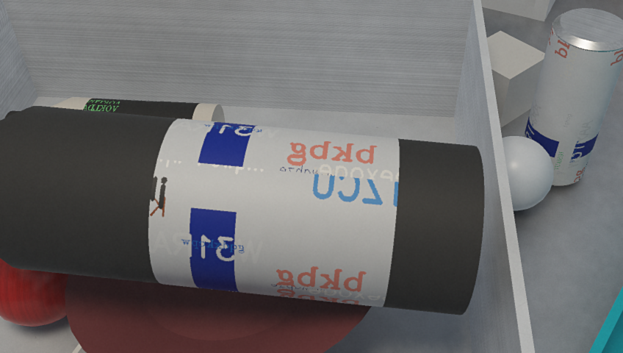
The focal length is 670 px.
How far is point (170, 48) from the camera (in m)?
0.585
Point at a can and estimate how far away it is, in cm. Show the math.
Pixel: (575, 88)
Edges: (554, 174), (596, 10)
Size in the image = √((596 − 554)² + (174 − 10)²) = 169 px
Physical size ≈ 12.7 cm
Depth = focal length × physical size / size in the image = 670 × 12.7 / 169 = 50.3 cm
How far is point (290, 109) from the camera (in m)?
0.617
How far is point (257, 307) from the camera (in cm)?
39.3
